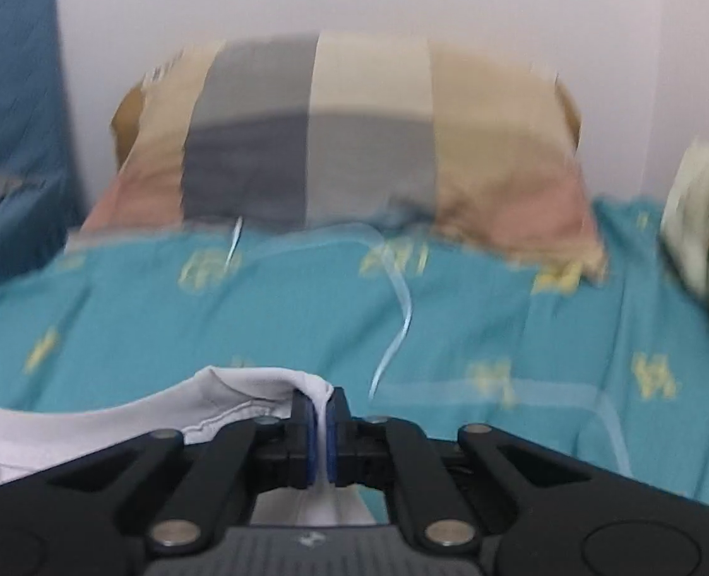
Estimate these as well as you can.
Work out how far the point at 549,473 is from the camera's viewpoint.
(A) 2 centimetres
(B) 8 centimetres
(C) 4 centimetres
B
How much further away from here is the point at 137,24 than the point at 366,307?
(A) 75 centimetres
(B) 35 centimetres
B
100 centimetres — is the point at 498,244 closer than that to the camera?
(A) Yes
(B) No
A
Which of the point at 621,326 and the point at 199,183 is at the greater distance from the camera?
(A) the point at 621,326
(B) the point at 199,183
B
depth from camera for the point at 697,354
(A) 73 centimetres
(B) 37 centimetres
(C) 10 centimetres
(D) 19 centimetres
B
What's the spatial distance between the point at 199,183 and the point at 137,24?
(A) 81 centimetres
(B) 49 centimetres
B
